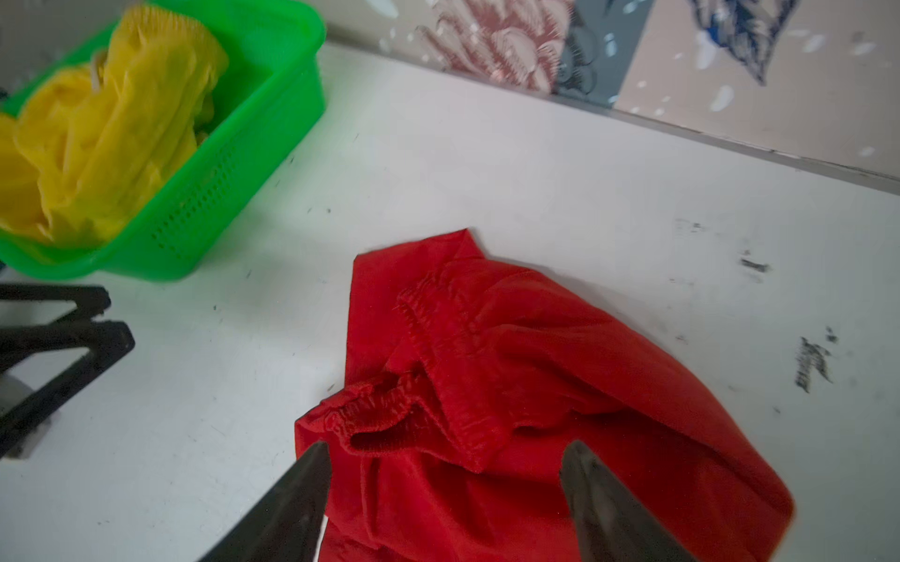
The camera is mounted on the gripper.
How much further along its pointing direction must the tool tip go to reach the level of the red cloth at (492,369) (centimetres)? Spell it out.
Eleven centimetres.
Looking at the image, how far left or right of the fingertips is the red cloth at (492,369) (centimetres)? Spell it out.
Three centimetres to the right.
